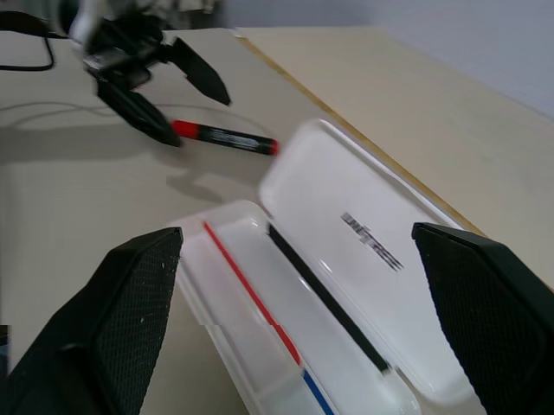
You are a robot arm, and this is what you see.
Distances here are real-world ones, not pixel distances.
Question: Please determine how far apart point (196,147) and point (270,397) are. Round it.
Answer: 25 centimetres

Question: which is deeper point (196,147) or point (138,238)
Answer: Point (196,147)

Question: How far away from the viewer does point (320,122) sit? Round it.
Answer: 27 centimetres

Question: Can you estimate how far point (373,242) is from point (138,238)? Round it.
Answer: 18 centimetres

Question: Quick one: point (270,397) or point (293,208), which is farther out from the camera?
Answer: Point (293,208)

